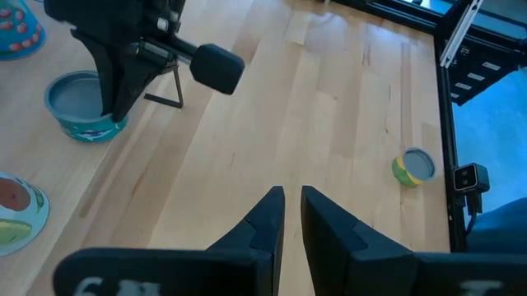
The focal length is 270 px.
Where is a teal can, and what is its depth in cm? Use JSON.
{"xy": [82, 111], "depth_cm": 24.8}
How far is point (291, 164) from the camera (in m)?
0.462
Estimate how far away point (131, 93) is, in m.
0.233
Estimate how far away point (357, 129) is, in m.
0.520
